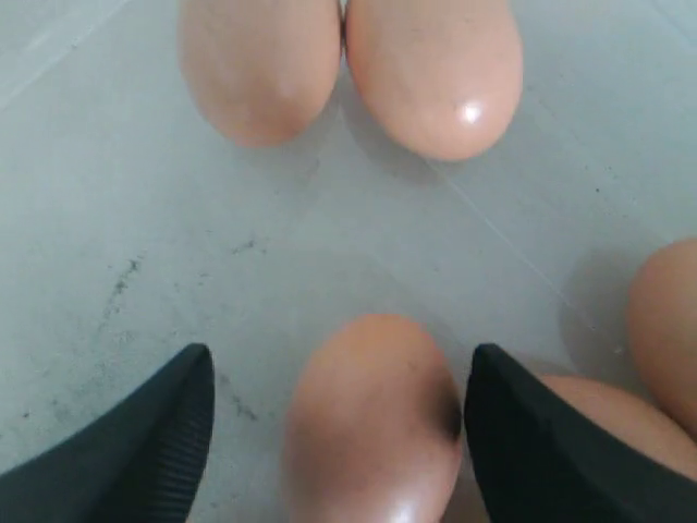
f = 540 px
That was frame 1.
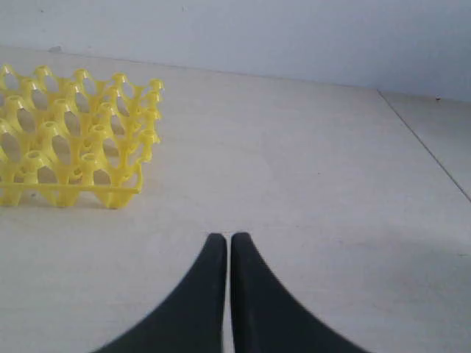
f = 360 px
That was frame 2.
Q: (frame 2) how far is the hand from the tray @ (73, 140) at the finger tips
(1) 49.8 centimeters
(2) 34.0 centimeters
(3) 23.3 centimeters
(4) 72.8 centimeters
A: (2) 34.0 centimeters
